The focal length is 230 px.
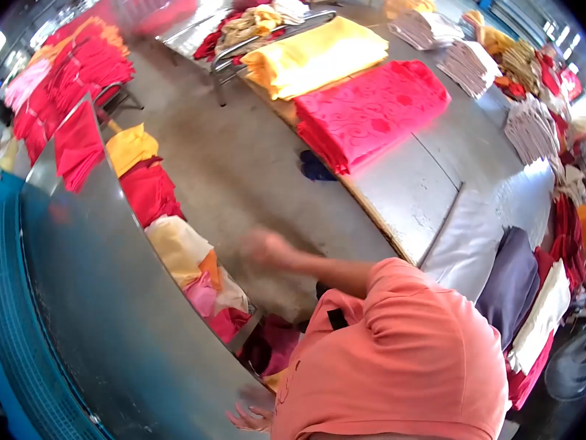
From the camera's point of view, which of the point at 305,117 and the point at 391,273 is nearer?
the point at 391,273

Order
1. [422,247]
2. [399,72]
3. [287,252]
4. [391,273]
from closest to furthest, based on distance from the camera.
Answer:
1. [391,273]
2. [287,252]
3. [422,247]
4. [399,72]

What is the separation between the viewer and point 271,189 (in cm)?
140.0

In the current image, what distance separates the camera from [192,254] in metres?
1.020

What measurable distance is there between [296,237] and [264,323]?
53.9 centimetres

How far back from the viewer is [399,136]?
0.685 metres

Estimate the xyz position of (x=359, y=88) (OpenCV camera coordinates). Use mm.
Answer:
(265, -517, 749)

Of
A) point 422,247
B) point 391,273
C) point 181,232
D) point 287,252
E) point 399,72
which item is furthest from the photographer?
point 181,232

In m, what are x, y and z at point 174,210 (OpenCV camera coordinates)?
(-0.640, -0.054, 1.105)

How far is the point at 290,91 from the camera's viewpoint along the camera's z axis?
709 millimetres

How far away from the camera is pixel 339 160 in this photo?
2.174ft

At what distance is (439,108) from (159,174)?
4.872 feet

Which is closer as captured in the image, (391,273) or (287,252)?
(391,273)

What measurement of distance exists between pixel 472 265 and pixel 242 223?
124.5 cm

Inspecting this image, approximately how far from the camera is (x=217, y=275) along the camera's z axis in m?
1.086

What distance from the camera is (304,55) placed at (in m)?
0.655

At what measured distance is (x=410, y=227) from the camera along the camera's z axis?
2.218 ft

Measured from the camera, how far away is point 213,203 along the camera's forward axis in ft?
4.678

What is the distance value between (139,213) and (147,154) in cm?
43.2

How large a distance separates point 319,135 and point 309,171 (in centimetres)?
74.2

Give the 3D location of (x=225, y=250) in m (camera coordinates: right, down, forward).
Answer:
(-0.420, 0.192, 1.359)

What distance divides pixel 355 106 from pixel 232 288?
1.011 meters
